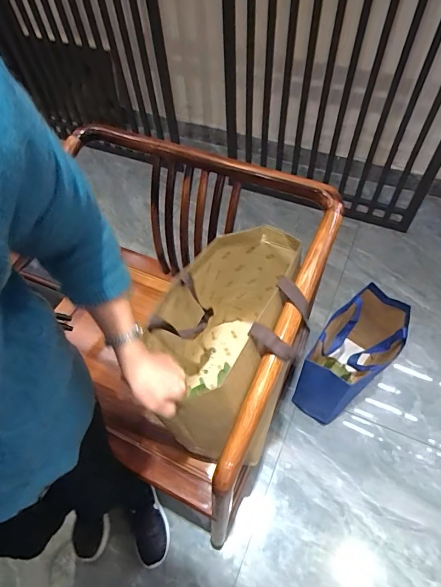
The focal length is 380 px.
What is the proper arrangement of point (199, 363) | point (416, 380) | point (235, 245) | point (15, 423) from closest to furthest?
point (15, 423) → point (235, 245) → point (199, 363) → point (416, 380)

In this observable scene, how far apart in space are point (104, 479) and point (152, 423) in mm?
359

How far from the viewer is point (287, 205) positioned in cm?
178.9

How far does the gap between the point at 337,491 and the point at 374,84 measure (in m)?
1.464

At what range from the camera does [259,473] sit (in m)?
1.161

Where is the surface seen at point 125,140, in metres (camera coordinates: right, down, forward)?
(-0.204, -0.328, 0.809)

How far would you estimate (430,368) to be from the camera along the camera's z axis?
1.308m

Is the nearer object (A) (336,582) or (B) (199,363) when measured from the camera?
(B) (199,363)

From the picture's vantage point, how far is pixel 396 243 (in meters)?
1.608

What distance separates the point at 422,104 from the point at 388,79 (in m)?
0.159

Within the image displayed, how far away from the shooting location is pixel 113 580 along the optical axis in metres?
1.020

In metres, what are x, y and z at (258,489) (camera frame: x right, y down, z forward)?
(0.115, 0.590, 1.137)

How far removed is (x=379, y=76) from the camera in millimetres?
1423

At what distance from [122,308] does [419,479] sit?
3.606 ft

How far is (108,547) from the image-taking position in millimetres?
1038

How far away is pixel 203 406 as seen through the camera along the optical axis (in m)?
0.545

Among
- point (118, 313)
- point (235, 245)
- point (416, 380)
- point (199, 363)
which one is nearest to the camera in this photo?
point (118, 313)

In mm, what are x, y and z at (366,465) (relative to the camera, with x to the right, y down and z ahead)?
(444, 524, 1152)

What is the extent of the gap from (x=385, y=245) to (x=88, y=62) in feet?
5.538

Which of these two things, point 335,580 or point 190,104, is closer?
point 335,580

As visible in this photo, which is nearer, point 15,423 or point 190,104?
point 15,423

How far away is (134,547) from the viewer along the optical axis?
103.5cm

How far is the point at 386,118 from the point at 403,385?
108.3 centimetres
